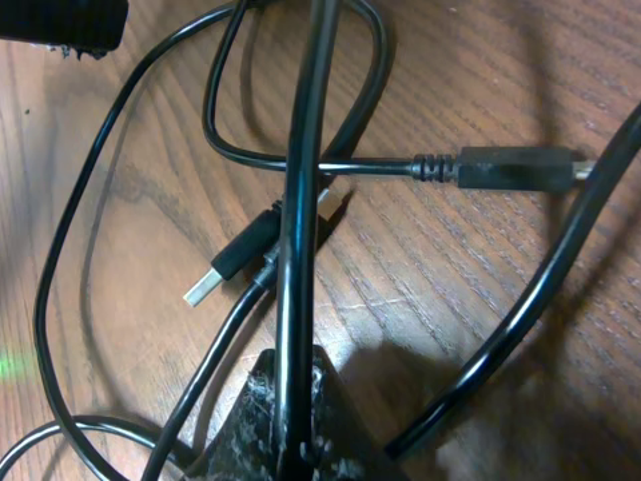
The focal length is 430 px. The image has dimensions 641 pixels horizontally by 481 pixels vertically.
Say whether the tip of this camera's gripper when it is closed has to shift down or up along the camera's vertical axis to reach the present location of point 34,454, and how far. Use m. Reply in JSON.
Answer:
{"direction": "down", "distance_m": 0.047}

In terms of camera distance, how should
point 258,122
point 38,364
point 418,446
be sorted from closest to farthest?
point 418,446 < point 258,122 < point 38,364

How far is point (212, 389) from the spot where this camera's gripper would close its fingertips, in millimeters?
38

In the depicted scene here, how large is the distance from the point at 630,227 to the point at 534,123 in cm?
3.0

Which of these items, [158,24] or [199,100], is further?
[158,24]

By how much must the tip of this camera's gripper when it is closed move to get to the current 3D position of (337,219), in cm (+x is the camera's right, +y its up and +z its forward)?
(1.3, 4.0, 2.5)

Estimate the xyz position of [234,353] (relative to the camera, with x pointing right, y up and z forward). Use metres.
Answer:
(-0.025, -0.033, 0.123)

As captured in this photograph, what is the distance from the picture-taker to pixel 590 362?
85 mm

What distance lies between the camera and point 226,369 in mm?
123

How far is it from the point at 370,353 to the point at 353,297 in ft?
0.05

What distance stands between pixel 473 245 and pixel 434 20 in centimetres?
6.5

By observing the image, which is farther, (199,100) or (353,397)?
(199,100)

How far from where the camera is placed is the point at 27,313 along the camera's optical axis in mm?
183

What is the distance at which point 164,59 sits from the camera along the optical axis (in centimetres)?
18.2

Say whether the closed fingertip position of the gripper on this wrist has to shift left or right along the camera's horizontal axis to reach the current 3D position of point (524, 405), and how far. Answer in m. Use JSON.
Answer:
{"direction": "right", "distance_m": 0.048}

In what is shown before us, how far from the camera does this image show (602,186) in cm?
8.6

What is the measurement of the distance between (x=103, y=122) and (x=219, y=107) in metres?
0.07

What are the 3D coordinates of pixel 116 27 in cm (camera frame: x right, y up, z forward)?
(-5.3, 5.5, 10.7)

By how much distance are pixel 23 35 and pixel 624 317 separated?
0.14 metres

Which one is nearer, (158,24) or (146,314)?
(146,314)

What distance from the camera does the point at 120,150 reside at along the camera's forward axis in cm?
18.0

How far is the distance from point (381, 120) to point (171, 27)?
0.12 meters

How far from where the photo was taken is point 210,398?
0.12 metres

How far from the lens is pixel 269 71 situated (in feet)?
0.49

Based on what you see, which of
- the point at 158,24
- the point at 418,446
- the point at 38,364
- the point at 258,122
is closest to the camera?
the point at 418,446

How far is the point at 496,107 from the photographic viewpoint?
107 mm

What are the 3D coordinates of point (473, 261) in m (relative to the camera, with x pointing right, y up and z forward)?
(0.034, -0.005, 0.100)
